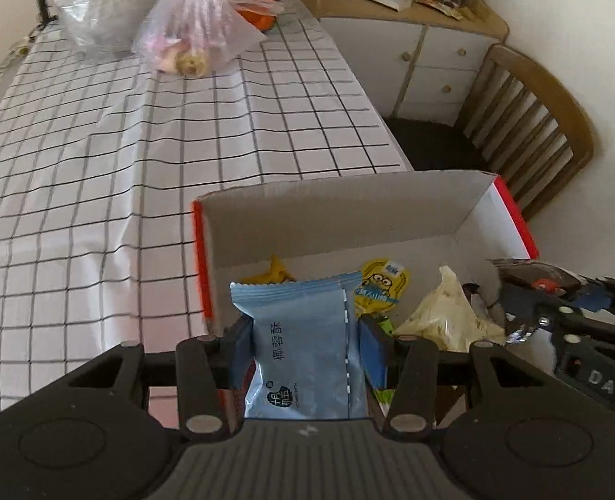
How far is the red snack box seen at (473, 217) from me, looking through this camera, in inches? Estimated at 13.5in.
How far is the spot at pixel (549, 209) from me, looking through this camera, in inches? Estimated at 32.0in.
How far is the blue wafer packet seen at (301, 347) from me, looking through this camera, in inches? Estimated at 5.4in.
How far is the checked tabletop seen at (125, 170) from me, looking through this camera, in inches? Estimated at 14.7in.
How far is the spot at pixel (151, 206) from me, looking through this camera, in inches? Estimated at 14.1in.
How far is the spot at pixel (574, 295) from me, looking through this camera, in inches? Estimated at 5.9in.
